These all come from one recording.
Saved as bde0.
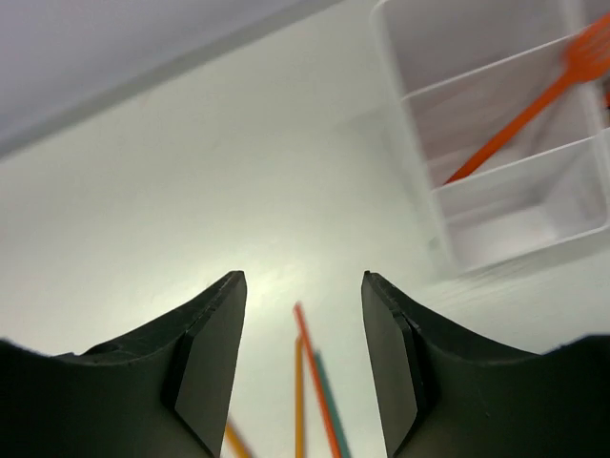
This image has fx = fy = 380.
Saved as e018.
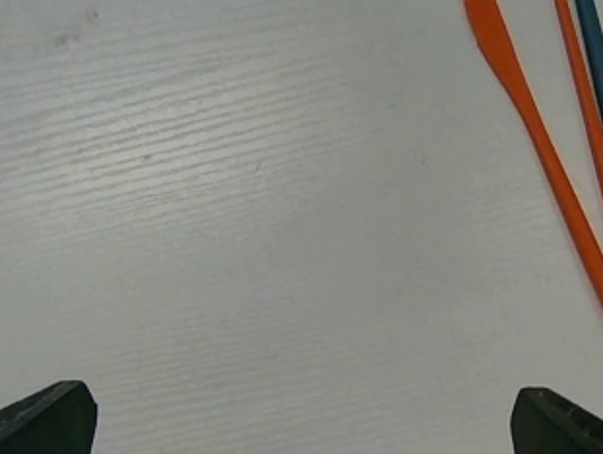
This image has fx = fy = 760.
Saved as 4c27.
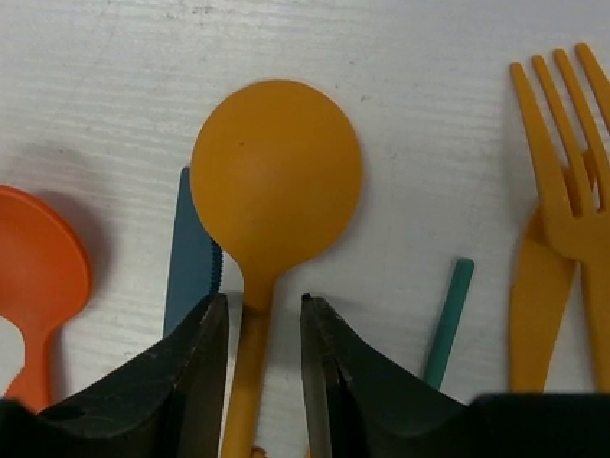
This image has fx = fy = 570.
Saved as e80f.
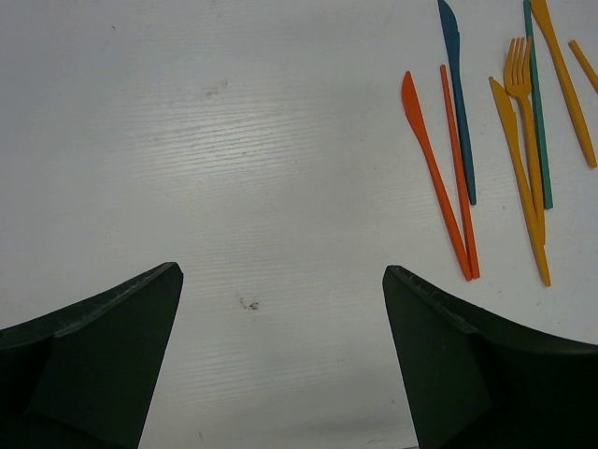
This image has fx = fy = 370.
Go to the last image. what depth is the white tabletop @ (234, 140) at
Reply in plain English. About 30.9 cm from the camera.
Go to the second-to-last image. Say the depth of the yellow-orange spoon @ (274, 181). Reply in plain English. The camera is 13.7 cm from the yellow-orange spoon @ (274, 181).
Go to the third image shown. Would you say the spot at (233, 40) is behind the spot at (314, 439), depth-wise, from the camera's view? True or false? True
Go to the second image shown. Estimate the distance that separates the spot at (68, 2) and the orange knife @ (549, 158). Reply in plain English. Approximately 20.5 cm.
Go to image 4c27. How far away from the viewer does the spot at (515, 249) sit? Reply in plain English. Roughly 14.4 cm from the viewpoint.
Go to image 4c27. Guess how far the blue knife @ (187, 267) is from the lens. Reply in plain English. Estimated at 15.0 cm.
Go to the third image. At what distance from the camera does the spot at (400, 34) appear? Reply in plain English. That's 13.4 cm.
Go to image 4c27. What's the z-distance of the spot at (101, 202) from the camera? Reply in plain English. Maybe 14.7 cm.
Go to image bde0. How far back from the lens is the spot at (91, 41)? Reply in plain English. Approximately 34.0 cm.
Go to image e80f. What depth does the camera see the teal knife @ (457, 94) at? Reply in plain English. Close to 31.3 cm.
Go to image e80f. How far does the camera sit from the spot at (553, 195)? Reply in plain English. Its depth is about 31.4 cm.
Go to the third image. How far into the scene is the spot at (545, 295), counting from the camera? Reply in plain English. Around 14.5 cm.
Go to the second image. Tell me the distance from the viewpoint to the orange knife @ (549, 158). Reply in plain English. About 31.0 cm.
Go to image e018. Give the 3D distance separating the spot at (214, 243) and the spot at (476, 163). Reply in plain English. I get 11.1 cm.
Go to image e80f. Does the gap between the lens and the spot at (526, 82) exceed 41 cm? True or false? False
